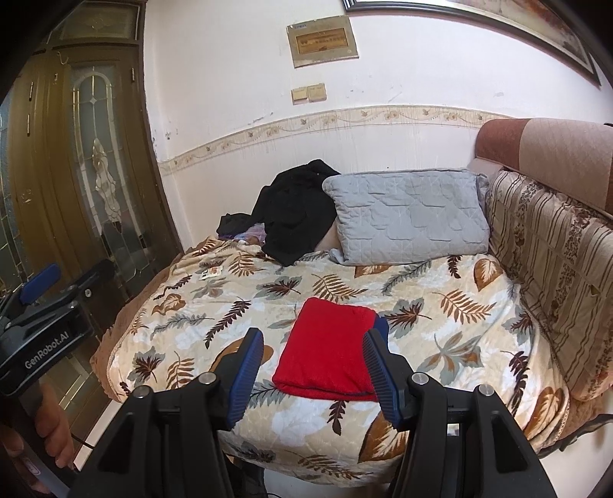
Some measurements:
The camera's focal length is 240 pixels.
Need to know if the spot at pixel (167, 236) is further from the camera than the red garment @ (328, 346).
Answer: Yes
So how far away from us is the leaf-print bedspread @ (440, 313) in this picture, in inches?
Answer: 20.9
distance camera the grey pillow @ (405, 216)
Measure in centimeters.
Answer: 73.8
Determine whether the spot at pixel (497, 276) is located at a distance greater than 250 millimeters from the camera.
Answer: Yes
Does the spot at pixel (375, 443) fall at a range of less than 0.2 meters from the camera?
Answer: No
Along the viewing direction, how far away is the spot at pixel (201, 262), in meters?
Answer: 0.977
